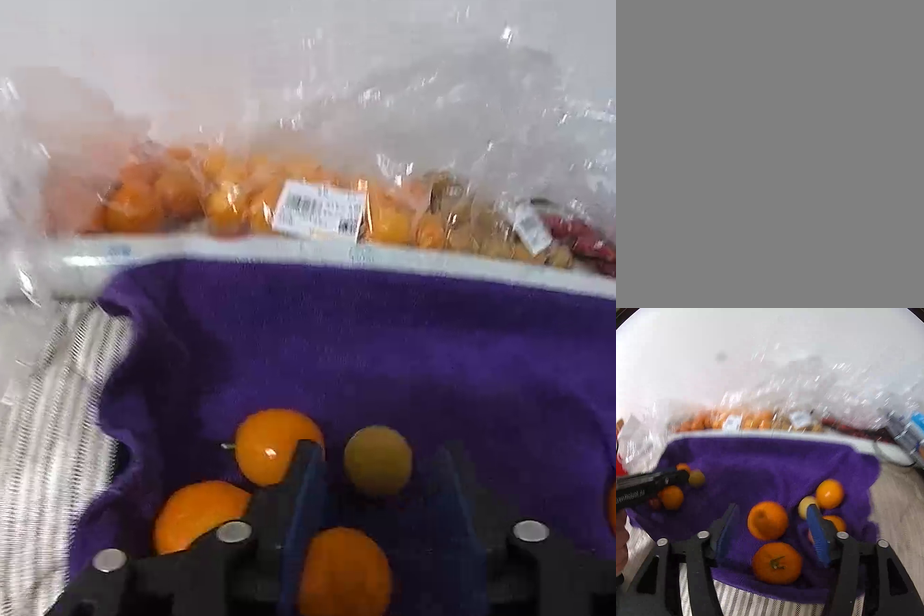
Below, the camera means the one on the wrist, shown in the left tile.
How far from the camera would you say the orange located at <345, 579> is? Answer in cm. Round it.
about 11 cm
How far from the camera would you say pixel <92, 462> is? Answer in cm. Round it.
about 16 cm
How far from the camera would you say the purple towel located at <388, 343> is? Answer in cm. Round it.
about 21 cm
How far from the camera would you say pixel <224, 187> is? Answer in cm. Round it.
about 28 cm
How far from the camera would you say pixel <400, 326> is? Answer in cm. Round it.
about 22 cm
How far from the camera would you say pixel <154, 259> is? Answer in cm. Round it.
about 19 cm
